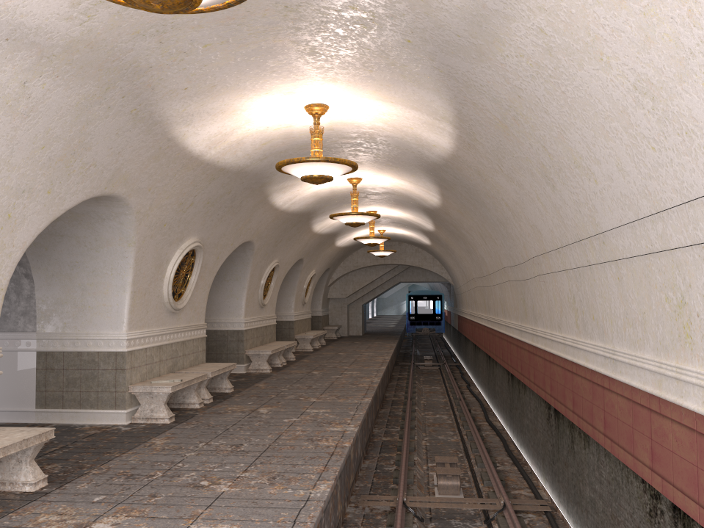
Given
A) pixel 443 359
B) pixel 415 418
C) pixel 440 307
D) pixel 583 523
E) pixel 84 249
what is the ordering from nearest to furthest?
pixel 583 523 < pixel 84 249 < pixel 415 418 < pixel 443 359 < pixel 440 307

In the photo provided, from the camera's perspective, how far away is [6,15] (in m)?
4.27

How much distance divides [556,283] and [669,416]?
321cm

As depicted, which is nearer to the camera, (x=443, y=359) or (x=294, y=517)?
(x=294, y=517)

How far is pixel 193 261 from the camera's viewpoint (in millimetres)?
10724

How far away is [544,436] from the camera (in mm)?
9305

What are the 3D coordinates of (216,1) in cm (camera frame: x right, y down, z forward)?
(-70, -135, 336)

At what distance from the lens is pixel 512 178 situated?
719 cm

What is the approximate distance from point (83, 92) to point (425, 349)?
31.5 meters

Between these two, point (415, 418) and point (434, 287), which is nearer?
point (415, 418)

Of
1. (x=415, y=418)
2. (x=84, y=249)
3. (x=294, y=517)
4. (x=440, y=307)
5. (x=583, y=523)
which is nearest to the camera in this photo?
(x=294, y=517)

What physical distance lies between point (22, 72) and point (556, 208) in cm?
474

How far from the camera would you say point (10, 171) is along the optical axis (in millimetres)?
5533

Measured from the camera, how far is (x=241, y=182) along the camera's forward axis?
403 inches

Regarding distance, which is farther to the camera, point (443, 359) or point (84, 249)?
point (443, 359)

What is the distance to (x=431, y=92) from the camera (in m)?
6.45

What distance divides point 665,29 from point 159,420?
770 centimetres

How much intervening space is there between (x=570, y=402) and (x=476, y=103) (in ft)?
11.4

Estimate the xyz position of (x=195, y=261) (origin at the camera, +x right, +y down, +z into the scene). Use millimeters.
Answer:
(-2602, -36, 10800)

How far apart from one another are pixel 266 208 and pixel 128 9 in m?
7.65

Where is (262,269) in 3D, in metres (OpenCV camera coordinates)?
(-2.13, 0.14, 15.48)

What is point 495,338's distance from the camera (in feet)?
46.3

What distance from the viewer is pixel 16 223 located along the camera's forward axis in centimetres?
596
